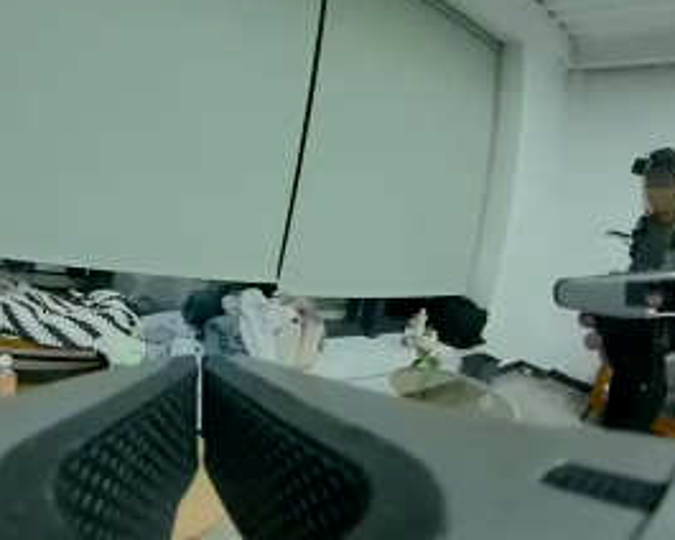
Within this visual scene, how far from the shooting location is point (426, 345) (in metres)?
2.691

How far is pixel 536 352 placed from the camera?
4.023m

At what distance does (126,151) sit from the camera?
1316 mm

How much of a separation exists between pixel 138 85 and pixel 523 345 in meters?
3.799

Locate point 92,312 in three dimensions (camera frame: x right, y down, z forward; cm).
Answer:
(-72.5, 16.3, 103.5)

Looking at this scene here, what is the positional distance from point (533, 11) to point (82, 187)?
11.391ft

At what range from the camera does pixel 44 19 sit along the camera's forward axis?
0.940 meters

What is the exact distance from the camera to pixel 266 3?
5.011 feet

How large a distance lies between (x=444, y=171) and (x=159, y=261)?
6.508 feet

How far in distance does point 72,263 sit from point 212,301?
2.715ft

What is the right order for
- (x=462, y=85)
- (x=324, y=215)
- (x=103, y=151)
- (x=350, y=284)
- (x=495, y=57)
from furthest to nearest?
(x=495, y=57), (x=462, y=85), (x=350, y=284), (x=324, y=215), (x=103, y=151)

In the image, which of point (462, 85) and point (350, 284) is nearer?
point (350, 284)

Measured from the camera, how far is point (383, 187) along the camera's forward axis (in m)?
2.307

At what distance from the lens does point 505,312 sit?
3.298 meters

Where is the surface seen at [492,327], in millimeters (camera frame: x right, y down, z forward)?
(1220, 467, 3208)

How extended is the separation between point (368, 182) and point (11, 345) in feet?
6.220

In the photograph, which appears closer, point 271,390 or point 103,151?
point 271,390

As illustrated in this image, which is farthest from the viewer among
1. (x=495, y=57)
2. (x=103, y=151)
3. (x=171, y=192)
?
(x=495, y=57)

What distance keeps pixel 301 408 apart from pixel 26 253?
1.585m

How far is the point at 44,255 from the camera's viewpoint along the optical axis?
1219 millimetres

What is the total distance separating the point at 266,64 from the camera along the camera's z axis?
161.8 centimetres

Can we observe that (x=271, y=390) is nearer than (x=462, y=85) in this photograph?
Yes

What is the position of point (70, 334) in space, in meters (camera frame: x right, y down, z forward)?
(-0.705, 0.216, 0.901)
